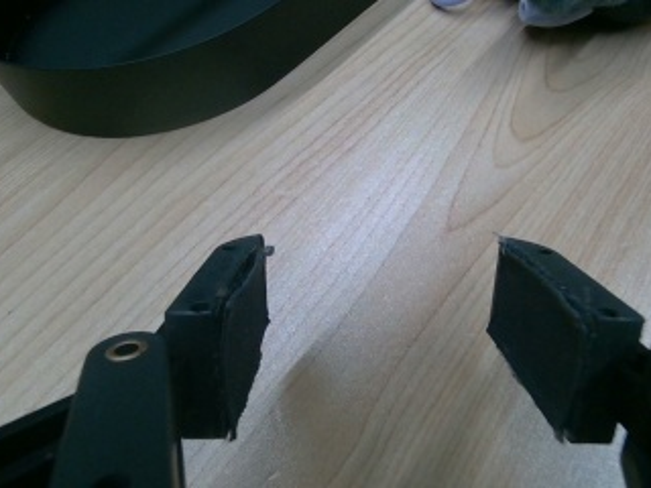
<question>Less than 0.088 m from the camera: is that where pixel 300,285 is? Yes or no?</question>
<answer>No</answer>
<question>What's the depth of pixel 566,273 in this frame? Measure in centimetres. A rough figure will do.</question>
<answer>Maybe 8 cm.</answer>
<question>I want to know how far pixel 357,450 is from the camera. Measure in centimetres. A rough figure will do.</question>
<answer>Estimated at 11 cm.</answer>
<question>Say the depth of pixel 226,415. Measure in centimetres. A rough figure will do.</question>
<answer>About 8 cm.</answer>
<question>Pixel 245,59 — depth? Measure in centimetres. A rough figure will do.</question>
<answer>Estimated at 17 cm.</answer>
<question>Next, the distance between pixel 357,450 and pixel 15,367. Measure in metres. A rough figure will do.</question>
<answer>That's roughly 0.10 m.</answer>
